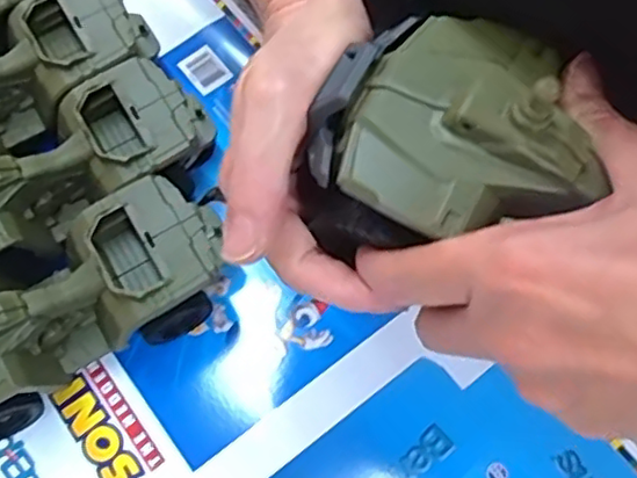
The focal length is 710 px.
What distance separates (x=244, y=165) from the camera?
23.3 cm

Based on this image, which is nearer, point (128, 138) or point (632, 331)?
point (632, 331)

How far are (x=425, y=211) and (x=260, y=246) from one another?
0.054 metres

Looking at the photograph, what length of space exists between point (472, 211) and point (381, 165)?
3.1cm

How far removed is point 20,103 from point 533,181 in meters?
0.370

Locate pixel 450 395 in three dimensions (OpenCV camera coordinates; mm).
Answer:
(81, 96, 440)

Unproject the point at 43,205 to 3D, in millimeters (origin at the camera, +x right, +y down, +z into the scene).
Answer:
(-170, -20, 433)

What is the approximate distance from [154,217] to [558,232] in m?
0.262

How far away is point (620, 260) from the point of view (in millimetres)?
181

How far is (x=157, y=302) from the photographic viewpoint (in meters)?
0.386

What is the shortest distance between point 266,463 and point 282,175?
0.242 m

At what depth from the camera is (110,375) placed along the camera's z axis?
0.431 m

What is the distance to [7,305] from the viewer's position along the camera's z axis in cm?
37.2

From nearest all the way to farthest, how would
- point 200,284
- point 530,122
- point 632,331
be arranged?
point 632,331, point 530,122, point 200,284

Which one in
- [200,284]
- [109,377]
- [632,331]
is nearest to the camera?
[632,331]

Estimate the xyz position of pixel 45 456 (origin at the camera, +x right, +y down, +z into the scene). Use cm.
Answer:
(-16.2, 12.9, 41.6)

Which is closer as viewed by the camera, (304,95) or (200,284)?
(304,95)

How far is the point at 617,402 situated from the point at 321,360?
267mm

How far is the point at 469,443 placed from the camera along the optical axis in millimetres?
428

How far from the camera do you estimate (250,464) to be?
0.416 m

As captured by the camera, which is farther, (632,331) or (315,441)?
(315,441)

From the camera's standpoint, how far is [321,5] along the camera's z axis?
26.1 cm

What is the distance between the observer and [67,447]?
0.418 metres
